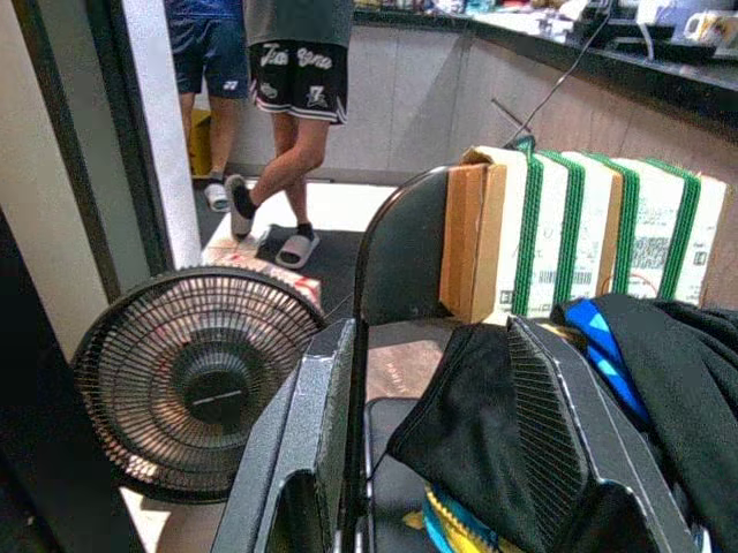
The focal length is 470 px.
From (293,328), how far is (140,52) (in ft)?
2.195

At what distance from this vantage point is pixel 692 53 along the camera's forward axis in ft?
3.211

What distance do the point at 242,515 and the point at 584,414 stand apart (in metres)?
0.053

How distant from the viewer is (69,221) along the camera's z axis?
81.9 centimetres

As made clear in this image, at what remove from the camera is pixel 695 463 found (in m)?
0.186

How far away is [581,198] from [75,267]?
861 millimetres

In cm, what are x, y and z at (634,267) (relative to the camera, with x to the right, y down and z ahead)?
(23.6, -0.7, 43.0)

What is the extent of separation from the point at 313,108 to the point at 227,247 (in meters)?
0.541

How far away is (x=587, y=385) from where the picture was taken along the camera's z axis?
79mm

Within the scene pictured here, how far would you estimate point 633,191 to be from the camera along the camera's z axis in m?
0.417

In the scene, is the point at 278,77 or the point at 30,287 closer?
the point at 30,287

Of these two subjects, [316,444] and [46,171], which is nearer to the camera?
[316,444]

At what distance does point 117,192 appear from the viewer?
0.902m

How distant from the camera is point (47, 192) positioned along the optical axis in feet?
2.618

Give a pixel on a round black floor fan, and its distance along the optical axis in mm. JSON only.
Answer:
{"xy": [190, 380], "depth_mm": 595}

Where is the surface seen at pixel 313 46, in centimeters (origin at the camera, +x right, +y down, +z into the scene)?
(-16.5, -60.3, 123.7)

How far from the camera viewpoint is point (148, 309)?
56.4 centimetres

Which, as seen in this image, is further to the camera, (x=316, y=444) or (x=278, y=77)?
(x=278, y=77)

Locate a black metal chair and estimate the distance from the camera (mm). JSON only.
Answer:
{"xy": [397, 248], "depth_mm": 503}
